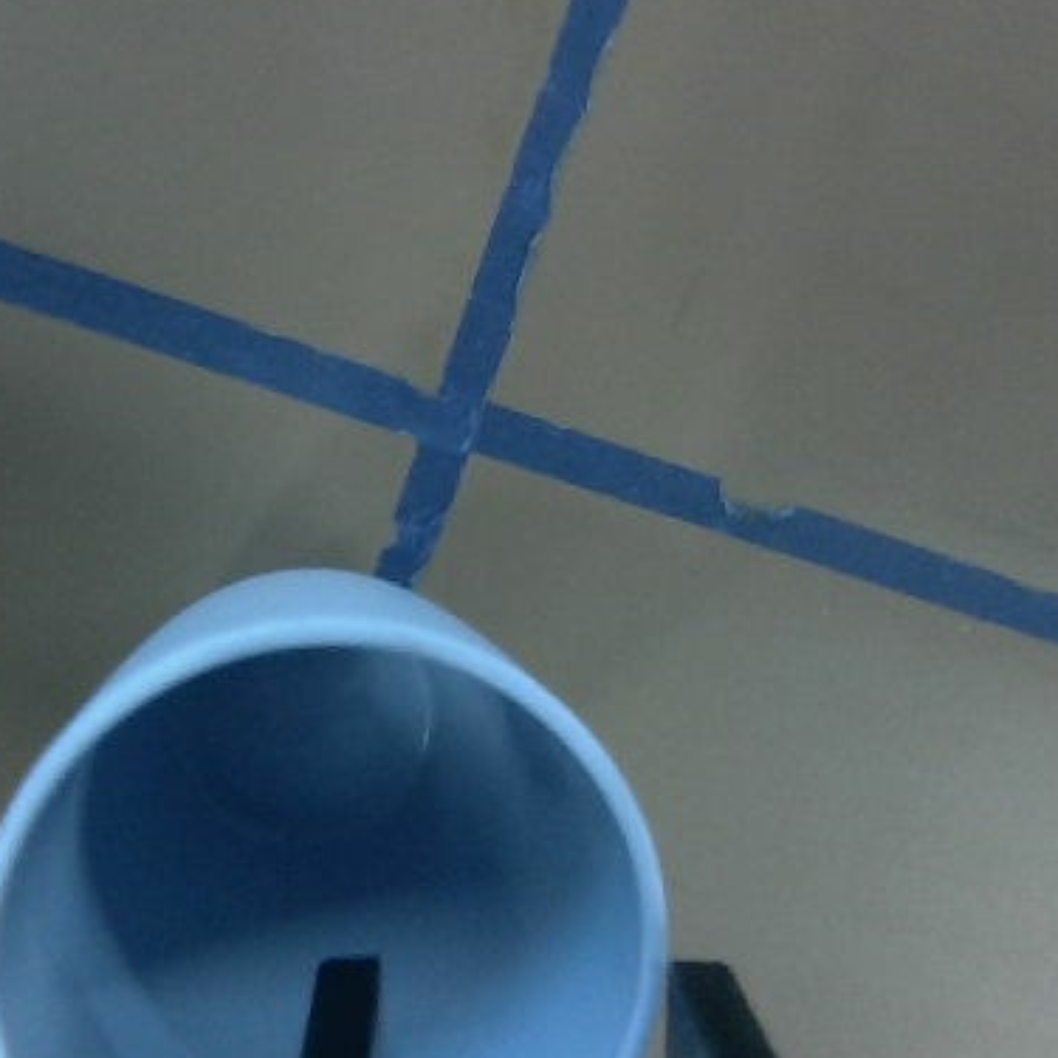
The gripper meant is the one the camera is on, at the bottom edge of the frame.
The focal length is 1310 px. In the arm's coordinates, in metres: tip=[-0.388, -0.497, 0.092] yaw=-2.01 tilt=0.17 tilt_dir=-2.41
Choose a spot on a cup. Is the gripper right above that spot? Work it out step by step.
Cup: at (314, 774)
Spot straight below the gripper: (426, 824)
Gap right in the picture ≈ -0.019 m
Gap up in the picture ≈ 0.004 m
Picture right, in the arm's axes = (cos(yaw), sin(yaw)) = (cos(-2.01), sin(-2.01)) = (-0.425, -0.905)
Picture up, in the arm's axes = (-sin(yaw), cos(yaw)) = (0.905, -0.425)
Move = gap right × picture right + gap up × picture up = -0.019 × (-0.425, -0.905) + 0.004 × (0.905, -0.425) = (0.012, 0.015) m
Goal = tip + move = (-0.388, -0.497) + (0.012, 0.015) = (-0.376, -0.482) m
Length of the move = √(0.012² + 0.015²) = 0.019 m
Lined up (within 0.02 m)? 0.019 < 0.02, so yes
